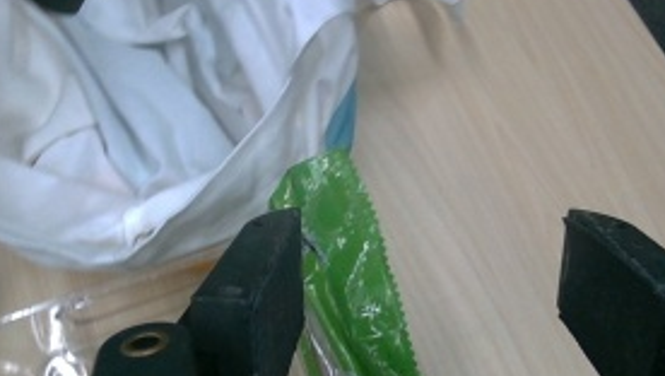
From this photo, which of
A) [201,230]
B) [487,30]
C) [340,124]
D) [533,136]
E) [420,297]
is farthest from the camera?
[487,30]

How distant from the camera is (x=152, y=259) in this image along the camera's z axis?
219 millimetres

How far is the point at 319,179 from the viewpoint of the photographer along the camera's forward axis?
0.173 metres

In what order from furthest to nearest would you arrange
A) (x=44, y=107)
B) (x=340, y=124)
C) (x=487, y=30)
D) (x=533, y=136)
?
1. (x=487, y=30)
2. (x=533, y=136)
3. (x=44, y=107)
4. (x=340, y=124)

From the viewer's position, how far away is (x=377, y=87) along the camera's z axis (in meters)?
0.362

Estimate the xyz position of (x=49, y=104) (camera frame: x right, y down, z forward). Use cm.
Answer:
(-16.5, -4.8, 32.8)

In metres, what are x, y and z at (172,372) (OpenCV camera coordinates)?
(-0.018, 0.021, 0.062)

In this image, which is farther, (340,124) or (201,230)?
(340,124)

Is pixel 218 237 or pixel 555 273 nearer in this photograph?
pixel 218 237

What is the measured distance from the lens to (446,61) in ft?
1.233

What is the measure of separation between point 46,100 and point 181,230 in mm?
169

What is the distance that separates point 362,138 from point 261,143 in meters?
0.133

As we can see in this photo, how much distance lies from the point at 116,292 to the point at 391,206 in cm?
16.4

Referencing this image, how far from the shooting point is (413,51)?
37.6 centimetres

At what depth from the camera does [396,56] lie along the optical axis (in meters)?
0.373

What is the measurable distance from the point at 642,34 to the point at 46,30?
16.85 inches

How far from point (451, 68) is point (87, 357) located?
290mm

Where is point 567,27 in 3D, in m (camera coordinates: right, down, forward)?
(0.184, -0.126, 0.399)

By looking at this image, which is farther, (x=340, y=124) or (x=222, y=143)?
(x=222, y=143)

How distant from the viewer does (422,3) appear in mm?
395

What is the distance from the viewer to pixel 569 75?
38.1 cm

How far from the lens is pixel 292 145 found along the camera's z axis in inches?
9.46

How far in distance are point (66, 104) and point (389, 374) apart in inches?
10.41
